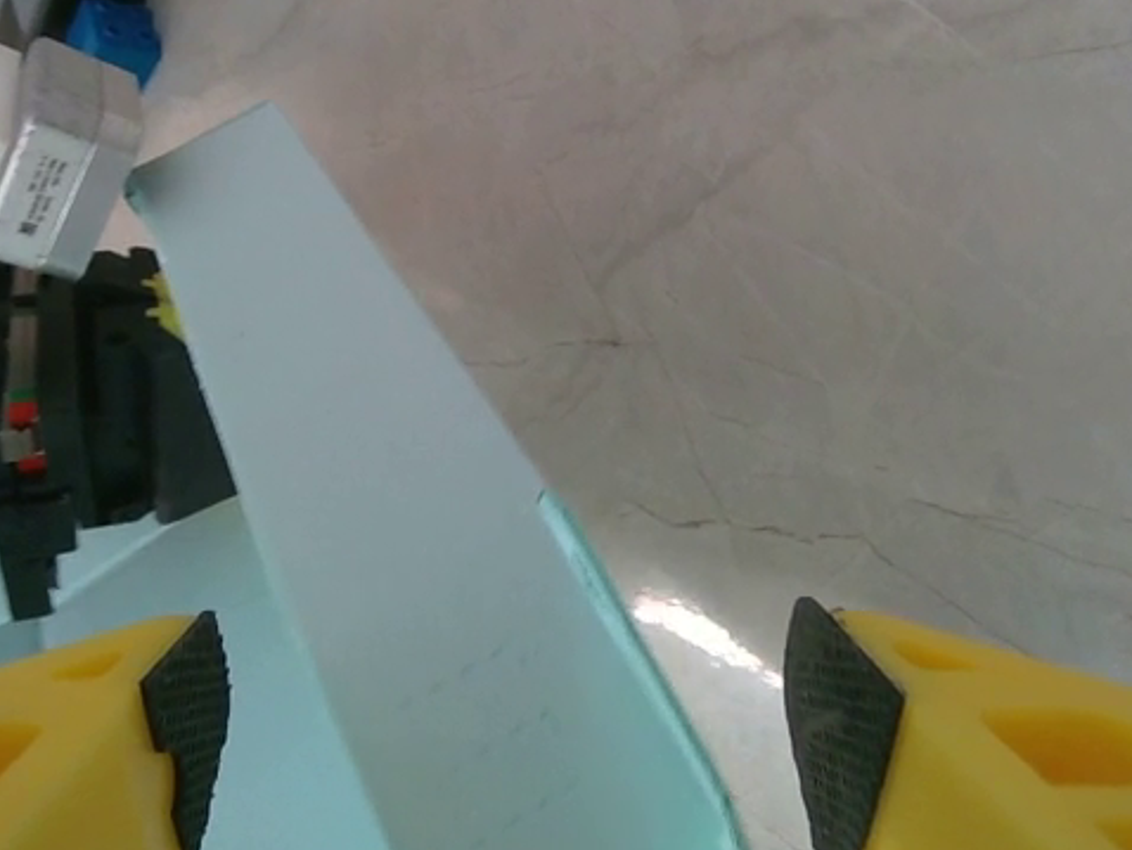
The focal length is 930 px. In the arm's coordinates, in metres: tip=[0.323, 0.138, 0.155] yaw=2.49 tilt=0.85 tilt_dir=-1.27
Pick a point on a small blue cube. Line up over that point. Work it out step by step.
Small blue cube: pixel (110, 29)
Going straight down, the gripper lands at: (972, 464)
Error right in the picture ≈ -0.370 m
Error up in the picture ≈ 0.170 m
Picture right, in the arm's axes = (cos(yaw), sin(yaw)) = (cos(2.49), sin(2.49)) = (-0.795, 0.606)
Picture up, in the arm's axes = (-sin(yaw), cos(yaw)) = (-0.606, -0.795)
Move = error right * picture right + error up * picture up = -0.370 * (-0.795, 0.606) + 0.170 * (-0.606, -0.795) = (0.191, -0.359) m
Target = tip + move = (0.323, 0.138) + (0.191, -0.359) = (0.514, -0.221) m
Length of the move = sqrt(0.191^2 + (-0.359)^2) = 0.407 m
Already lined up (within 0.02 m)? 0.407 >= 0.02, so no
